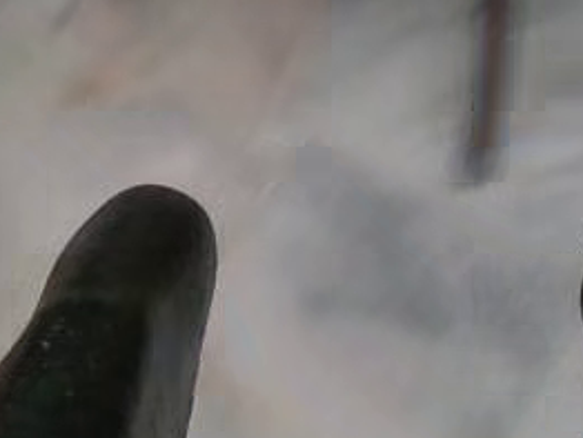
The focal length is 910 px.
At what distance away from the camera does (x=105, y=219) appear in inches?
3.86

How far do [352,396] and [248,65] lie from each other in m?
0.312

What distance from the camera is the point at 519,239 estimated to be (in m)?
0.710

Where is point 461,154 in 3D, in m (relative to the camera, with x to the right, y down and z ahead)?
(0.142, -0.053, 0.748)

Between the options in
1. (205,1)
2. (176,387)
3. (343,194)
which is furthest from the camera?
(205,1)

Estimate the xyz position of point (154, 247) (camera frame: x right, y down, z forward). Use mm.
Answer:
(-14, 3, 90)

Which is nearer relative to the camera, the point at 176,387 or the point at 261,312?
the point at 176,387

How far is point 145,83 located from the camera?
81.1cm

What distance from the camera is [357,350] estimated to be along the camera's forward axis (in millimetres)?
686

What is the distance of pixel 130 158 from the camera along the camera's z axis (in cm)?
78.9

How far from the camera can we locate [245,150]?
0.775m

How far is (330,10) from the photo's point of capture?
0.817 m

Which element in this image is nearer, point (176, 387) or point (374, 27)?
point (176, 387)

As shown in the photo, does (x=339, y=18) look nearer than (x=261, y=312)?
No

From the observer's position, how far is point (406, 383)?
2.200 ft

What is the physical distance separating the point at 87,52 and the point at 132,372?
2.614ft

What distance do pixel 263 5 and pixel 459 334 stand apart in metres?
0.353

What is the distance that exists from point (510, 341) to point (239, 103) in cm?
31.0

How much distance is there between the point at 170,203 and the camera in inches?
4.04

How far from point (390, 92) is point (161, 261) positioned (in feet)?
2.324

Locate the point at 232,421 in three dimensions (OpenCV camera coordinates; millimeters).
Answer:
(-44, 153, 680)

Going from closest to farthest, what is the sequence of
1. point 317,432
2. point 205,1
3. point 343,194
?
point 317,432 < point 343,194 < point 205,1

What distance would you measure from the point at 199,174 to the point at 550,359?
32.6cm
